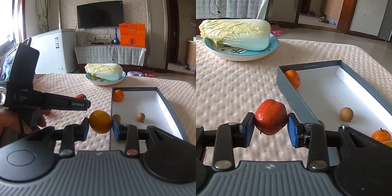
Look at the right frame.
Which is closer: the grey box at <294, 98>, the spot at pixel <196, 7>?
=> grey box at <294, 98>
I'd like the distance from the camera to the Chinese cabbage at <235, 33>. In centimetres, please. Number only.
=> 35.1
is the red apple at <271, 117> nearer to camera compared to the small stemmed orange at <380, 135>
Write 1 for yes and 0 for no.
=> 1
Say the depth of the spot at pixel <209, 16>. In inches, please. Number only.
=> 52.1
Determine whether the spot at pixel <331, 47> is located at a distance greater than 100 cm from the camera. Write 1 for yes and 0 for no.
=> 0
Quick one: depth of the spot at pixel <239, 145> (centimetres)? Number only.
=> 10.2
